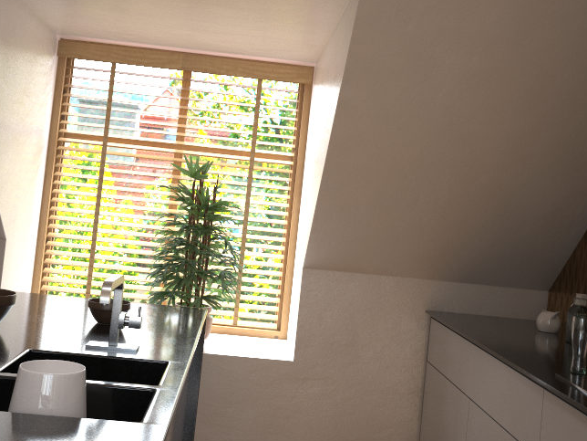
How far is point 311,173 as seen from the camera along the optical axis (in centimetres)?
408

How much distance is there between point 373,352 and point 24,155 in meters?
2.02

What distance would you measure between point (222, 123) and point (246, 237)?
0.68 meters

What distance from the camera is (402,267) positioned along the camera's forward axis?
4013 millimetres

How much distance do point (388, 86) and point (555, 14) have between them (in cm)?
66

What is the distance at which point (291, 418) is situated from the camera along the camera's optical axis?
160 inches

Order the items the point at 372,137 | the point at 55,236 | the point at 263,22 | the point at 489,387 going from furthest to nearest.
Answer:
the point at 55,236, the point at 263,22, the point at 372,137, the point at 489,387

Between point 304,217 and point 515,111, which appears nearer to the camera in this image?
point 515,111

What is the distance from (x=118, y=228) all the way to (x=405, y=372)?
5.93ft

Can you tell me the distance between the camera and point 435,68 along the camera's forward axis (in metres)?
3.00

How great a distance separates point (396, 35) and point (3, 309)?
5.31 ft

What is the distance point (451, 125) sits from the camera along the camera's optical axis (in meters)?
3.23

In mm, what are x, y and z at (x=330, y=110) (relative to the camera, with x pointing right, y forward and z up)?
(157, 3401, 464)

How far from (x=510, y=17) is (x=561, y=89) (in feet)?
1.38

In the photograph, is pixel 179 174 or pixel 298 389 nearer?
pixel 298 389

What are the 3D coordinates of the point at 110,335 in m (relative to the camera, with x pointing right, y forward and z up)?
(-0.53, 2.39, -0.33)

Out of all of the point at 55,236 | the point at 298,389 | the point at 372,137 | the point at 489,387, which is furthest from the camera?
the point at 55,236

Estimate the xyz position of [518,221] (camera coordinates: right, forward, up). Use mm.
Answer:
(1028, 3696, -3)

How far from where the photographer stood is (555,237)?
149 inches

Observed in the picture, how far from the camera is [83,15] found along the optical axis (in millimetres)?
3842

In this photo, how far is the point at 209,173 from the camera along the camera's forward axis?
4.55m

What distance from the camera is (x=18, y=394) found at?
5.66 ft

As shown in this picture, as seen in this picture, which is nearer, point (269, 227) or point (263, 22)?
point (263, 22)
